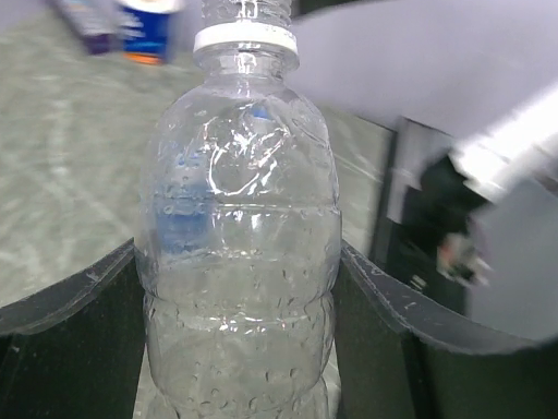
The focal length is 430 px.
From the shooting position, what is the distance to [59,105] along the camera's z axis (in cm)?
63.9

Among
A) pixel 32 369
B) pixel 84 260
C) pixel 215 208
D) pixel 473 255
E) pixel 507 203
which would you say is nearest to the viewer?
pixel 32 369

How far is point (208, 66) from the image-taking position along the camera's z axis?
0.117 metres

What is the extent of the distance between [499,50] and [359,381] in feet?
2.468

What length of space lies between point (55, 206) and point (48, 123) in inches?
6.20

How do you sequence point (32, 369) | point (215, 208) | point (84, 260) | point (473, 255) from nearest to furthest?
point (32, 369)
point (215, 208)
point (84, 260)
point (473, 255)

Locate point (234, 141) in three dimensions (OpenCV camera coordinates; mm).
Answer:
(-11, -16, 101)

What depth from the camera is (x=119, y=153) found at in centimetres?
61.0

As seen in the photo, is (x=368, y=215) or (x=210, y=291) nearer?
(x=210, y=291)

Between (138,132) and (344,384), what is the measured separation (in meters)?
0.599

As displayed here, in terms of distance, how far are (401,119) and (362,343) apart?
80.0 cm

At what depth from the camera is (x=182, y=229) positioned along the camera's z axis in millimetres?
100

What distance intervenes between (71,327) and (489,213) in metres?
0.755

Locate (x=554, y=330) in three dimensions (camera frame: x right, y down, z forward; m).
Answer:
(0.380, 0.166, 0.605)

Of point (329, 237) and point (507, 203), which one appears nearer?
point (329, 237)

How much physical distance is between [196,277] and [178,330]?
1.5cm

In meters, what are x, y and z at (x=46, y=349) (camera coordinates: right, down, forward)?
(-0.040, 0.024, 0.071)

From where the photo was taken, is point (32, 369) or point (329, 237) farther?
point (329, 237)

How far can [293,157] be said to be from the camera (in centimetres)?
10.4

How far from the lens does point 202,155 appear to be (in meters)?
0.100

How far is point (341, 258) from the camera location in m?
0.125

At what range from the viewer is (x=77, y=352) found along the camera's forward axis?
0.274 ft

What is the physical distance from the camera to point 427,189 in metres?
0.561
